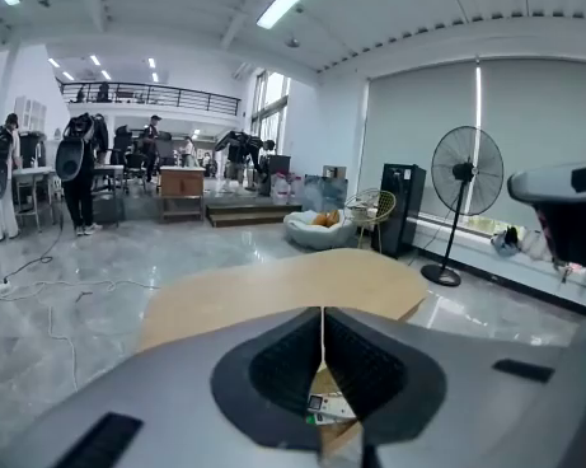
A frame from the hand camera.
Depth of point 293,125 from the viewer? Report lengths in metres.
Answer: 4.090 m
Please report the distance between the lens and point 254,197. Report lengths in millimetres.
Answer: 3640 mm
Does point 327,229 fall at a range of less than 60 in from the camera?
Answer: No
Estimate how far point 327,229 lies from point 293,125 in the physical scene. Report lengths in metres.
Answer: 3.341 m
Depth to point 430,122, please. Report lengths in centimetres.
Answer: 185.3 cm
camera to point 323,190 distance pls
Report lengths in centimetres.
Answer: 272.1 cm
